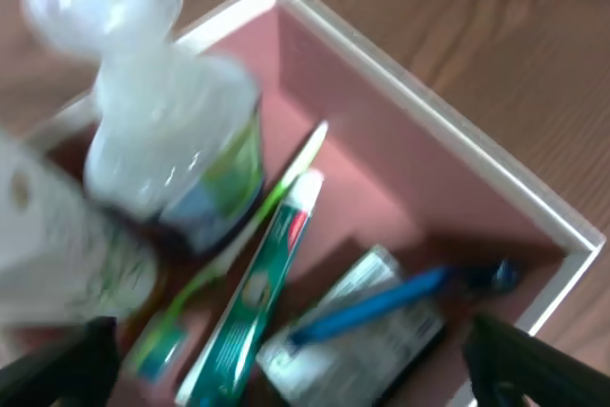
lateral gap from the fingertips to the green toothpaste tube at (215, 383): 35 millimetres to the left.
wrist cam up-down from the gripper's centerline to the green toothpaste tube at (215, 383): 96 millimetres down.
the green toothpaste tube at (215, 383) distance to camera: 191 millimetres.
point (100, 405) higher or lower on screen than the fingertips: Lower.
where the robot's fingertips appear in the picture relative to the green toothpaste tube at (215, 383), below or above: Above.
